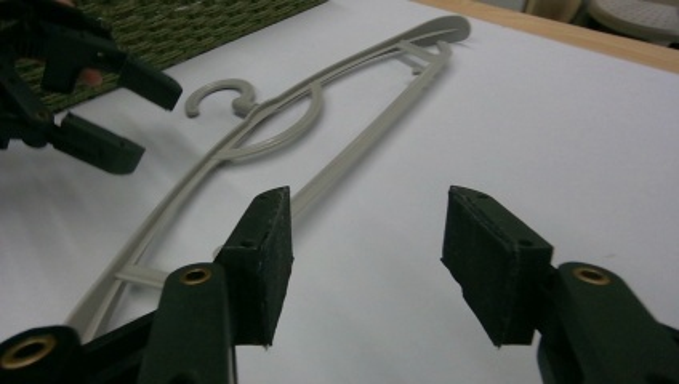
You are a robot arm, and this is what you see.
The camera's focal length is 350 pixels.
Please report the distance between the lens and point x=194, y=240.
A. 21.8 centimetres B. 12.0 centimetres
A. 21.8 centimetres
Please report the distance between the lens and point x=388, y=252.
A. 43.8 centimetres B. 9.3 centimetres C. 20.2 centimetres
C. 20.2 centimetres
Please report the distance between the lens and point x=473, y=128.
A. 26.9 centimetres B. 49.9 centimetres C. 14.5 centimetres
A. 26.9 centimetres
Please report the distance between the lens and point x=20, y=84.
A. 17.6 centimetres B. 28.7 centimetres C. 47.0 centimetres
A. 17.6 centimetres
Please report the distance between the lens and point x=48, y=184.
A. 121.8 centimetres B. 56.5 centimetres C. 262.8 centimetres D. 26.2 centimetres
D. 26.2 centimetres
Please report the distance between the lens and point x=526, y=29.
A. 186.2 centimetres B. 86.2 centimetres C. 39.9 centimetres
C. 39.9 centimetres
